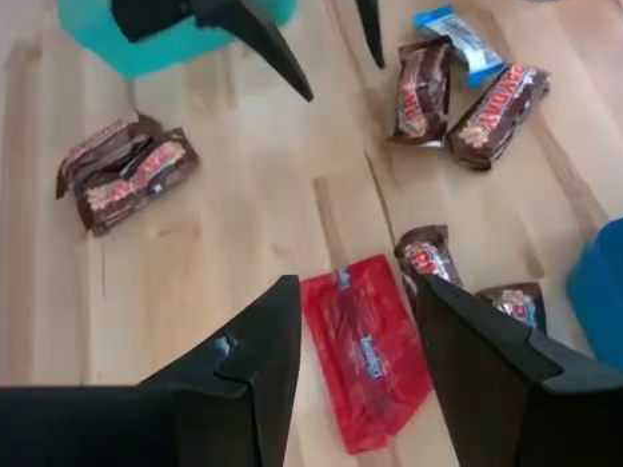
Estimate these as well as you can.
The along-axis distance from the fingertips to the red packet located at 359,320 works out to 14 centimetres.
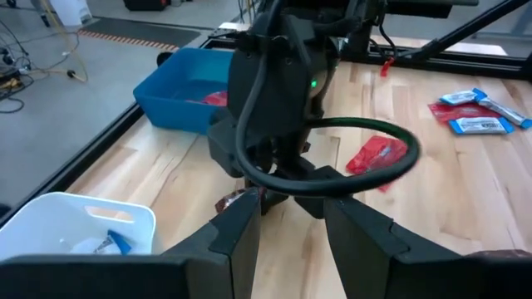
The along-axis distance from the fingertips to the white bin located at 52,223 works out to 14 centimetres.
